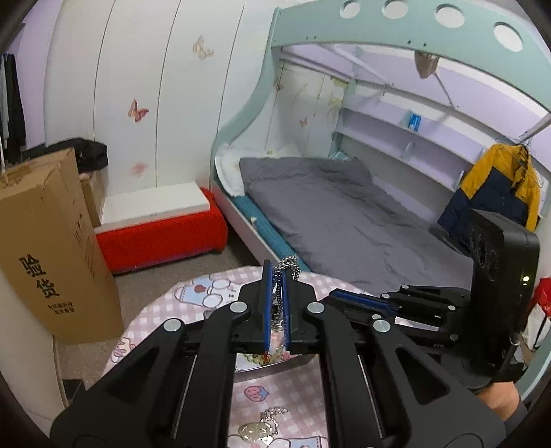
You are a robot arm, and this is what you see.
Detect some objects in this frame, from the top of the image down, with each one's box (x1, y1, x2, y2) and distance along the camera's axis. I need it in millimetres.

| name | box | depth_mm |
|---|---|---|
| white board | [156, 0, 244, 187] | 873 |
| small blue box | [408, 114, 421, 132] | 1217 |
| white pillow | [215, 142, 301, 197] | 1306 |
| gray blanket | [240, 158, 472, 295] | 993 |
| white board | [94, 182, 210, 234] | 1005 |
| red ottoman | [96, 189, 228, 273] | 977 |

